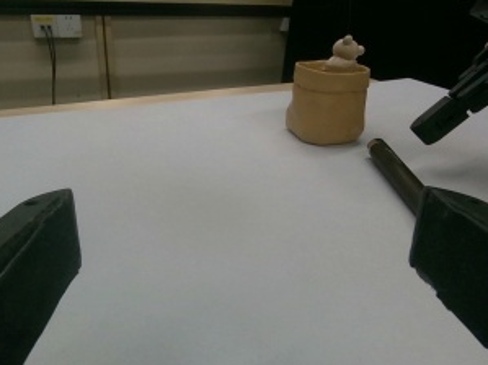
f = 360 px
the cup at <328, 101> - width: 2.9 in
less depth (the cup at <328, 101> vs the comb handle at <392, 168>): the comb handle
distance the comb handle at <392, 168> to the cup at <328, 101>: 3.6 in
